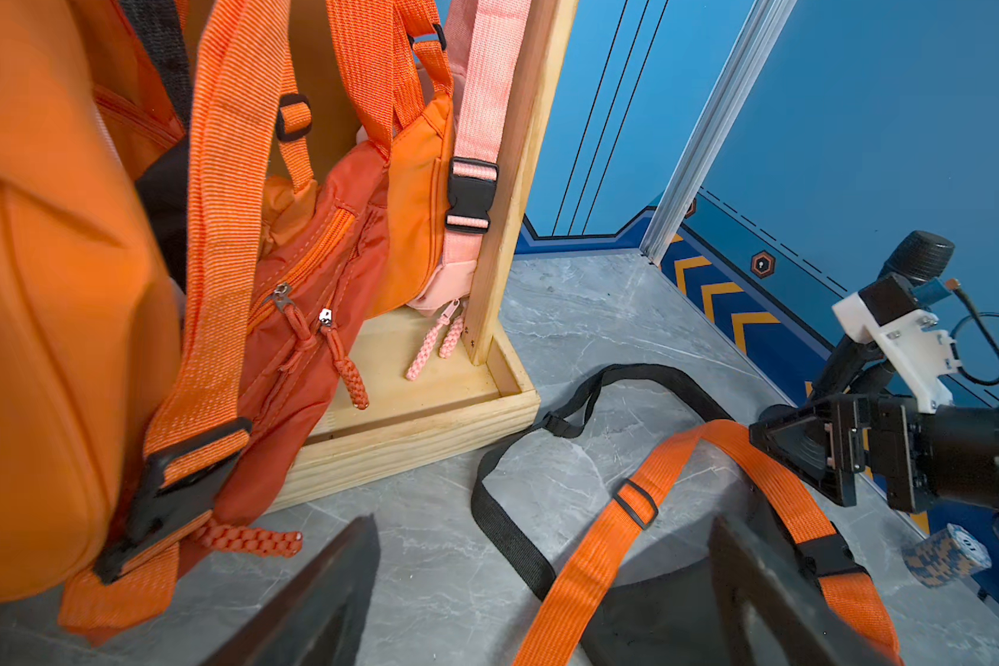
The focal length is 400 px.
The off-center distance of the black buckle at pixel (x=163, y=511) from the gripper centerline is 15.5 centimeters left.
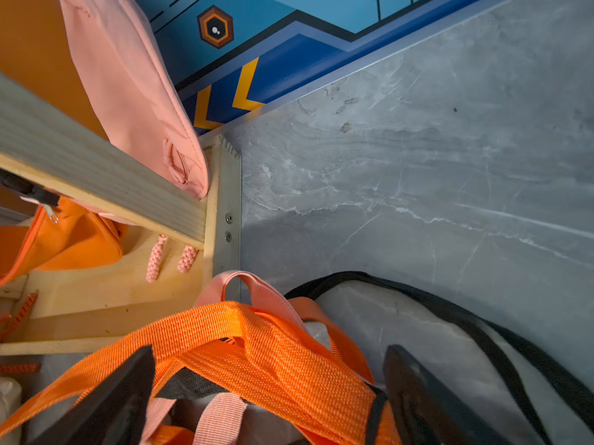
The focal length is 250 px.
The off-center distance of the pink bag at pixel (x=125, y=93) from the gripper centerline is 16.2 centimeters left.
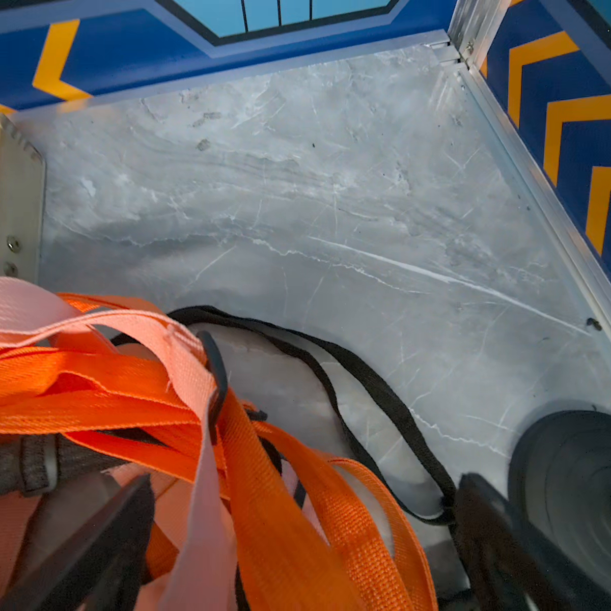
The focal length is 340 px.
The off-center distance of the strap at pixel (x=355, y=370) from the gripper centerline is 3.4 centimeters right.
